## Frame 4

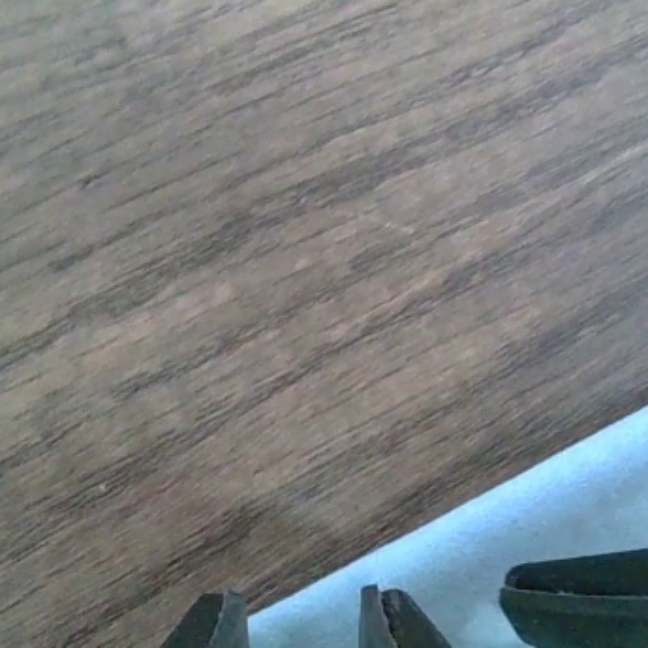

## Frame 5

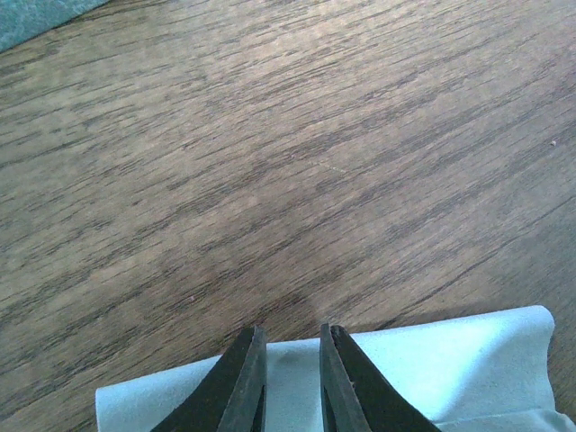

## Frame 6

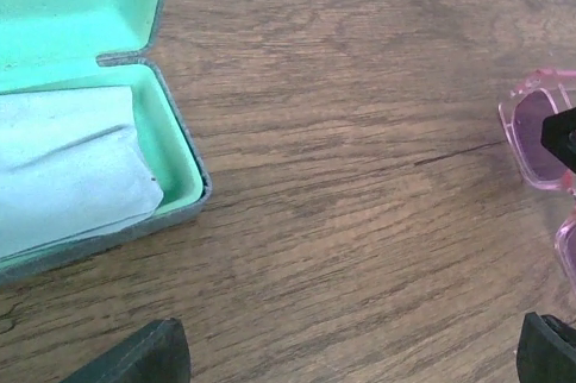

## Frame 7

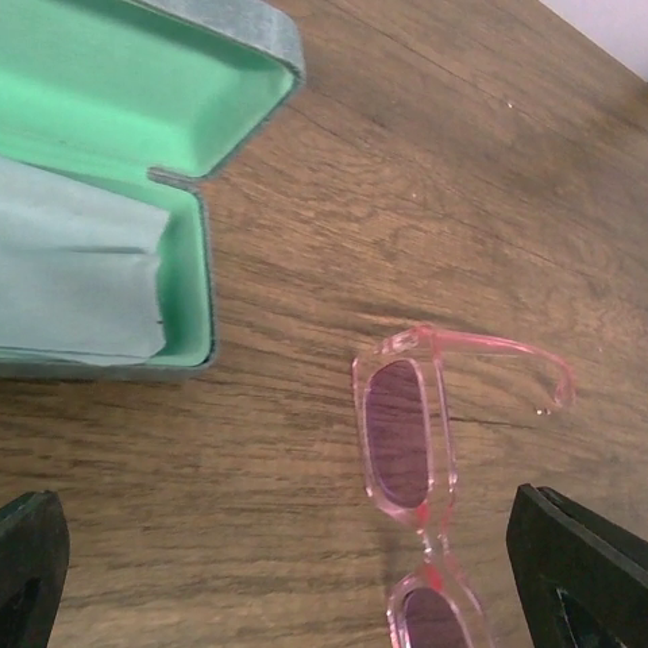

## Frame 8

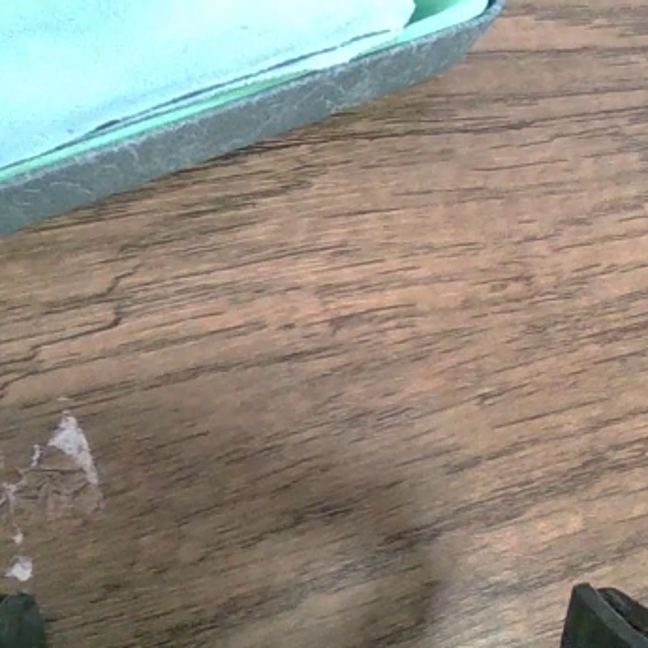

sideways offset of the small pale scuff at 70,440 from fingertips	left: 34 mm
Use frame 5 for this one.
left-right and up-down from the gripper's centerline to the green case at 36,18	left: 70 mm, up: 81 mm
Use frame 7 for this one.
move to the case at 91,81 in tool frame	left: 57 mm, up: 72 mm, forward: 95 mm
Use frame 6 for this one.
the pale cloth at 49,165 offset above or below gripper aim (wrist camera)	up: 7 mm
